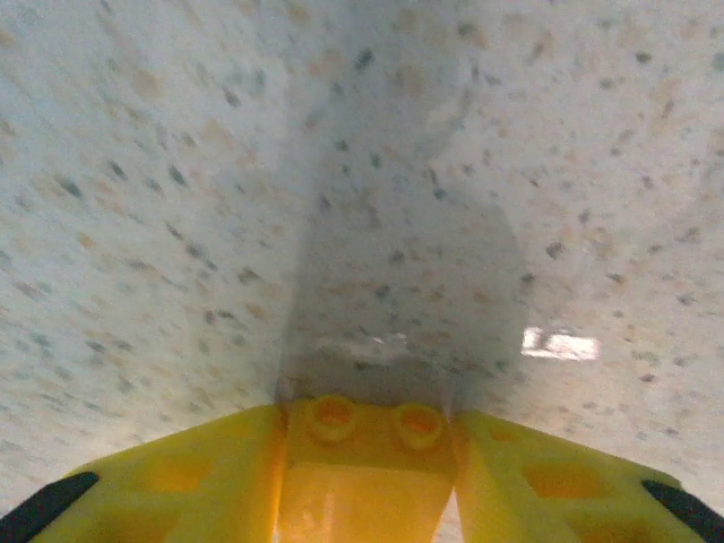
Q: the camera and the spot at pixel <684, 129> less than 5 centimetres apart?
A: No
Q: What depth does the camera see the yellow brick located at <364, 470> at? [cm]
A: Approximately 7.6 centimetres
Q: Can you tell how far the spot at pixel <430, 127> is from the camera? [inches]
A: Approximately 2.6 inches
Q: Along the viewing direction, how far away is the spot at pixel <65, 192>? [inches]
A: Approximately 2.7 inches
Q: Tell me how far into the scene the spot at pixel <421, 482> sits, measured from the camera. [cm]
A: Approximately 7.7 centimetres
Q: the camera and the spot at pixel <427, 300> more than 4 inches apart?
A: No
